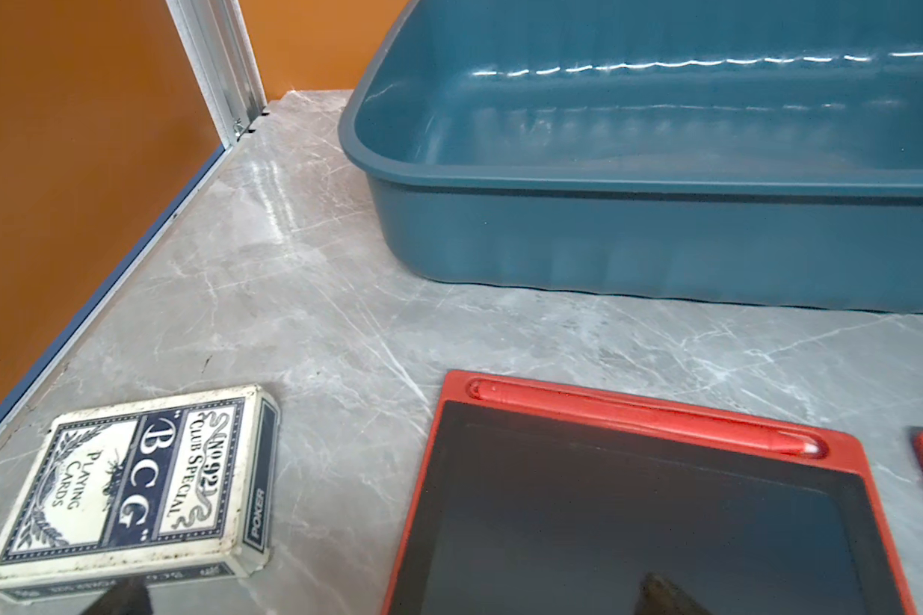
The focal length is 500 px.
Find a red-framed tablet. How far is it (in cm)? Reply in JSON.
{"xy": [620, 527], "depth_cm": 16.5}
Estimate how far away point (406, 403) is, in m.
0.211
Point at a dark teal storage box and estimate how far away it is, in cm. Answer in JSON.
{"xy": [824, 122], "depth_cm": 29.0}
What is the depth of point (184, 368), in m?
0.242
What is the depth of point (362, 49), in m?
0.434
